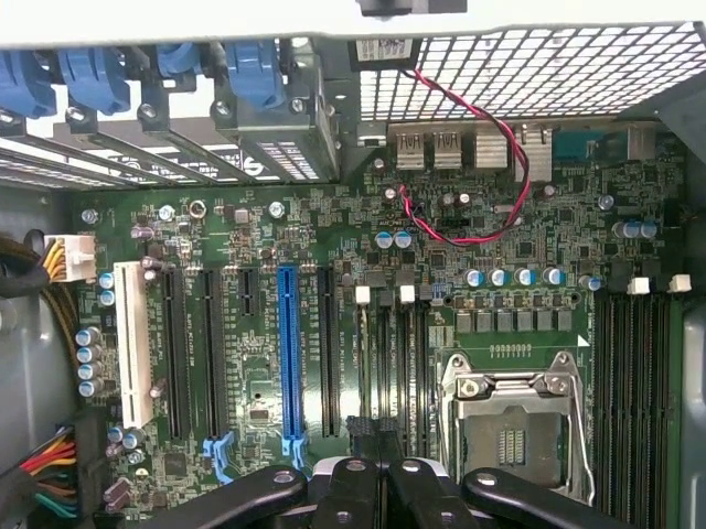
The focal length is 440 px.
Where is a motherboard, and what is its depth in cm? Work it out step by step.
Pixel: (305, 311)
Edge pixels: (84, 327), (680, 324)
Size in pixels = sqrt((680 - 84)**2 + (327 - 324)**2) = 596 px
True size ~ 32.1 cm
Depth = focal length * true size / size in pixels = 440 * 32.1 / 596 = 23.7 cm
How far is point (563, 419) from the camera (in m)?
0.230
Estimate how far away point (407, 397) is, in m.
0.231
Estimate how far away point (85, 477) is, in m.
0.218
